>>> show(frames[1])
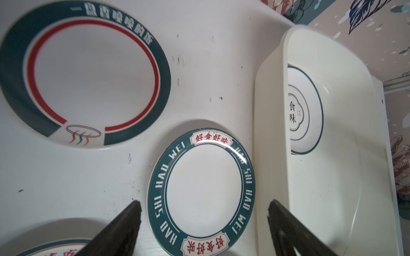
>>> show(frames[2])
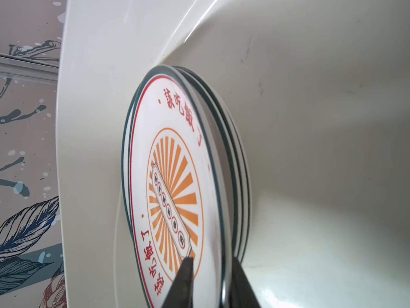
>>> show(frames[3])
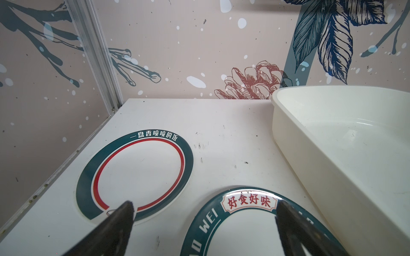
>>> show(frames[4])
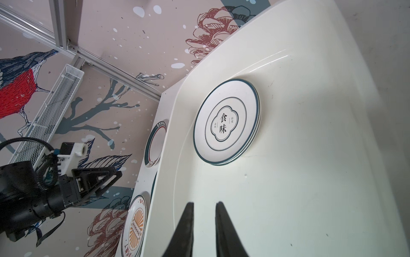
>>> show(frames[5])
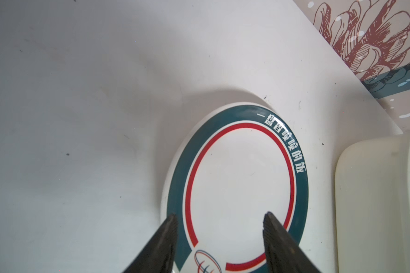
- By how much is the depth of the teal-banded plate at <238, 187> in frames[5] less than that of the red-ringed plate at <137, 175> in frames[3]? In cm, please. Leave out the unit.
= 7.4
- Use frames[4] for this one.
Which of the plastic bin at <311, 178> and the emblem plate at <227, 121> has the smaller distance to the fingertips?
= plastic bin
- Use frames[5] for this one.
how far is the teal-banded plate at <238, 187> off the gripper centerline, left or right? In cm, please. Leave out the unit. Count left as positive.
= -2.3
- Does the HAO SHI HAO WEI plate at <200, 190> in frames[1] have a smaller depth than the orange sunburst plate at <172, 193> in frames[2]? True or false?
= false
